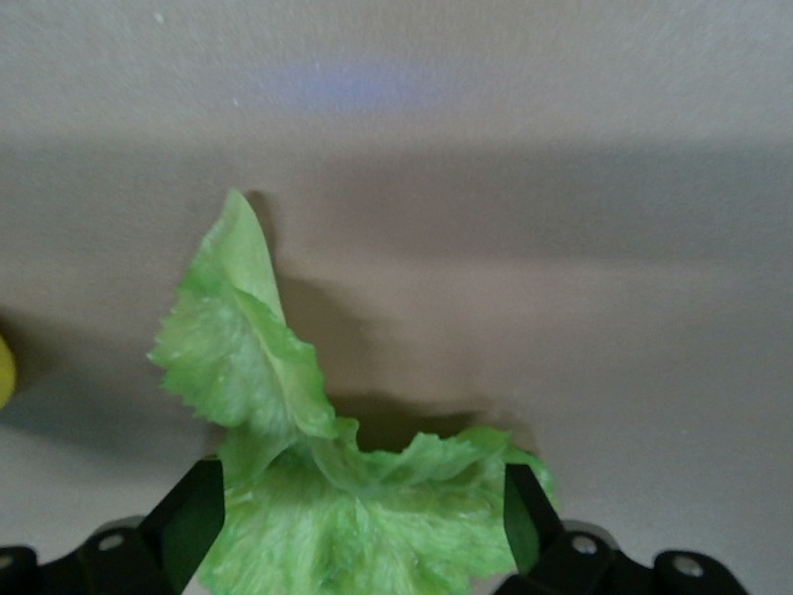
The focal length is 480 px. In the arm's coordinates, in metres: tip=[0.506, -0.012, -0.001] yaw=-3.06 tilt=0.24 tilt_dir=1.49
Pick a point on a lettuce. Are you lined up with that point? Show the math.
Lettuce: at (328, 517)
Going straight down, the gripper lands at: (367, 474)
Error right in the picture ≈ -0.013 m
Error up in the picture ≈ -0.015 m
Picture right, in the arm's axes = (cos(yaw), sin(yaw)) = (cos(-3.06), sin(-3.06)) = (-0.997, -0.082)
Picture up, in the arm's axes = (-sin(yaw), cos(yaw)) = (0.082, -0.997)
Move = error right × picture right + error up × picture up = -0.013 × (-0.997, -0.082) + (-0.015) × (0.082, -0.997) = (0.012, 0.016) m
New position = tip + move = (0.506, -0.012) + (0.012, 0.016) = (0.518, 0.004) m
Length of the move = √(0.012² + 0.016²) = 0.02000 m
Lined up (within 0.02 m)? 0.02000 ≥ 0.02, so no
